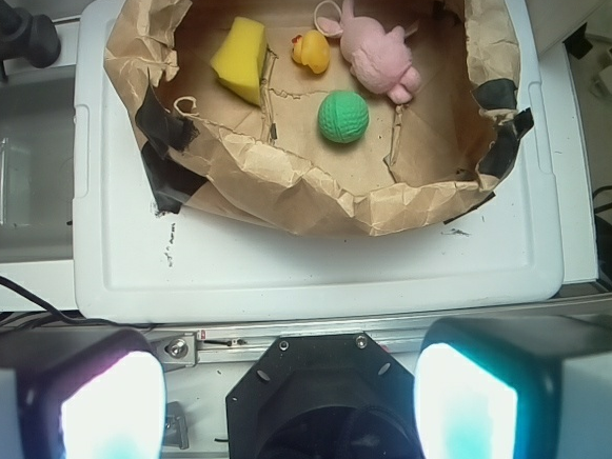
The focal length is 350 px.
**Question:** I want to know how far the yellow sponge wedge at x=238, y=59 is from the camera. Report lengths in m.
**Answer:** 0.26 metres

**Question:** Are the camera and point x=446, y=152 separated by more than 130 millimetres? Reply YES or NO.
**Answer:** YES

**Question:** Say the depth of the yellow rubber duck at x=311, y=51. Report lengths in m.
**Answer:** 0.28 metres

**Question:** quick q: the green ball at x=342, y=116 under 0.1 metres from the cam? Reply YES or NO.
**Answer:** NO

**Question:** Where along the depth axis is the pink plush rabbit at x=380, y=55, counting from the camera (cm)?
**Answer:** 26 centimetres

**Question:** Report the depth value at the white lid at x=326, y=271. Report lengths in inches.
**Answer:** 11 inches

